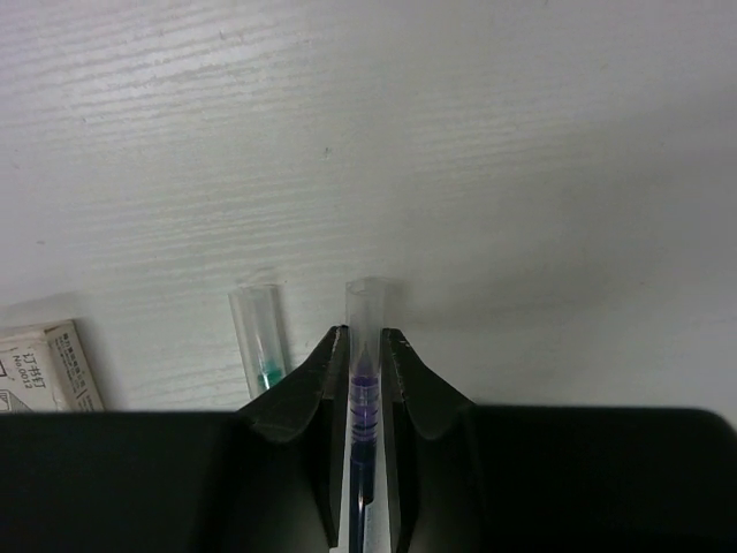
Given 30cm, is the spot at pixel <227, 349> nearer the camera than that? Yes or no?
Yes.
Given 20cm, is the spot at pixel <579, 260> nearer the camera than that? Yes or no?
Yes.
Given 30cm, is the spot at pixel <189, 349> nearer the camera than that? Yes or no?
Yes.
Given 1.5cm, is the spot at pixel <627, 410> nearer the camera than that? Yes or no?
No.
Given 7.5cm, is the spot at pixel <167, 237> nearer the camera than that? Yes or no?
No.
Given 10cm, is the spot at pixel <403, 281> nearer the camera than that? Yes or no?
No.
